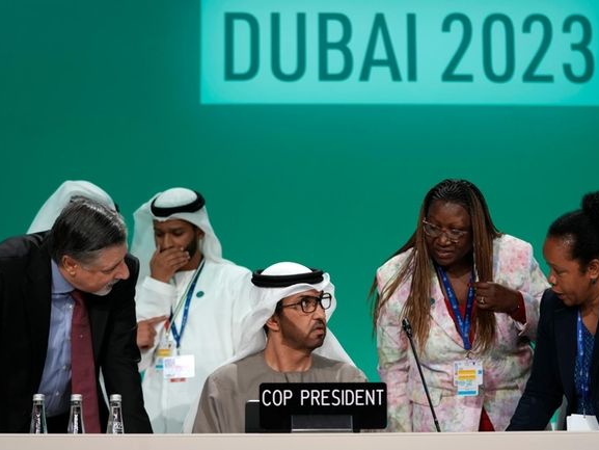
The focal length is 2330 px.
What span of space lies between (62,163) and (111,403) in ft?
16.3

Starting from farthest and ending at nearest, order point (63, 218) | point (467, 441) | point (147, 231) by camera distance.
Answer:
point (147, 231) > point (63, 218) > point (467, 441)

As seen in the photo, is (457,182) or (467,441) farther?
(457,182)

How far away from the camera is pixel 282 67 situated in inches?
418

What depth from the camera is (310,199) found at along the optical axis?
10758 mm

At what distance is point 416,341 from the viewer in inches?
292

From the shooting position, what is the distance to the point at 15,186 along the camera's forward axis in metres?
10.7

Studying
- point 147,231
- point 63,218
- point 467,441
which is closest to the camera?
point 467,441

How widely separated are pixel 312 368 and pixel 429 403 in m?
0.38

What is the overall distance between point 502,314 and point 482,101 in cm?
325

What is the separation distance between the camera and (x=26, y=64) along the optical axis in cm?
1066

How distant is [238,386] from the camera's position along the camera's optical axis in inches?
281

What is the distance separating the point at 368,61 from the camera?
10615 mm

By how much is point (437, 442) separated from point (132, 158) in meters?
6.38

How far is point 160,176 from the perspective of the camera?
10.6 meters

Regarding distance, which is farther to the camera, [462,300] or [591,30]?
[591,30]

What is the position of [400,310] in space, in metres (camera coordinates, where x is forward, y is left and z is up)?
(7.52, -0.33, -0.27)

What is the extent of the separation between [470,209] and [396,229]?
3.27m

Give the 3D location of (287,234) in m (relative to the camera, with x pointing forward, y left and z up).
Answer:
(10.80, 0.06, -0.04)

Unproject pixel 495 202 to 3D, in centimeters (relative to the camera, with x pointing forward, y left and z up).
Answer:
(1078, -91, 11)

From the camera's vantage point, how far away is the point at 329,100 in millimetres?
10687

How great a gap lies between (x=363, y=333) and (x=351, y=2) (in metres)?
1.52
